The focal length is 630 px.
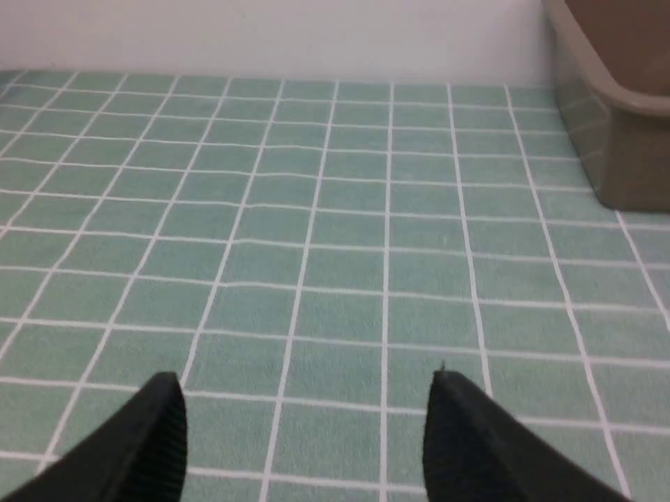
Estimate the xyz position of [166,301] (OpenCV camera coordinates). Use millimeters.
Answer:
(-90, 27, 330)

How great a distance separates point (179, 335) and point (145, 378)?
3.0cm

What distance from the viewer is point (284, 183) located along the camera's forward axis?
422mm

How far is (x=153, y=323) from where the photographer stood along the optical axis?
317 mm

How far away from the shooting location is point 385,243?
0.375 metres

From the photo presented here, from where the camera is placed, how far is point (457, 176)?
435 mm

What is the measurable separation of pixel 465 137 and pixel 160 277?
0.835 ft

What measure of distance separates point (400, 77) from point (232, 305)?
315 mm

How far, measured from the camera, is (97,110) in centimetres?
49.6

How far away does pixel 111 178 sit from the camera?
41.9 centimetres

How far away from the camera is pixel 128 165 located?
1.424ft

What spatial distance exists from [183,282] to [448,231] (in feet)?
0.525

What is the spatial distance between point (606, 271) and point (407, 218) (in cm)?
11.5

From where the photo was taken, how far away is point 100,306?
0.326 m

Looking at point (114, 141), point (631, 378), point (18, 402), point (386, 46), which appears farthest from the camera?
point (386, 46)

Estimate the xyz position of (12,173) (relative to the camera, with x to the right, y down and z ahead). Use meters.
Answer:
(-0.221, -0.054, 0.422)

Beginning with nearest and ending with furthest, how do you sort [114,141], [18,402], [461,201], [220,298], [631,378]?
[18,402], [631,378], [220,298], [461,201], [114,141]

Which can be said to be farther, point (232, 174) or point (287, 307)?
point (232, 174)

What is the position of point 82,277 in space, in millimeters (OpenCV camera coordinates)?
(-140, 15, 343)

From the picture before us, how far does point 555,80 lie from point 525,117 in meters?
0.042

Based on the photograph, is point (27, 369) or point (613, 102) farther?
point (613, 102)

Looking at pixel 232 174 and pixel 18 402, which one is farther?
pixel 232 174

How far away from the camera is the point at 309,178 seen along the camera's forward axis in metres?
0.428
